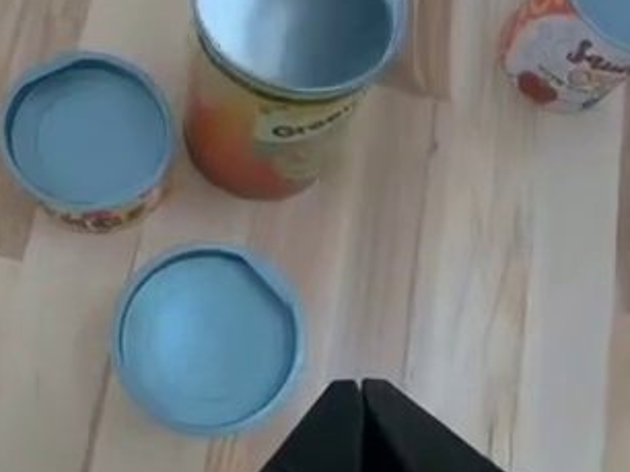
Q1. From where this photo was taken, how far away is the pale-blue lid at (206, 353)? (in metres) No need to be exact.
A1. 0.23

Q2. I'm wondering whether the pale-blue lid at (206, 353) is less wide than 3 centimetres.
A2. no

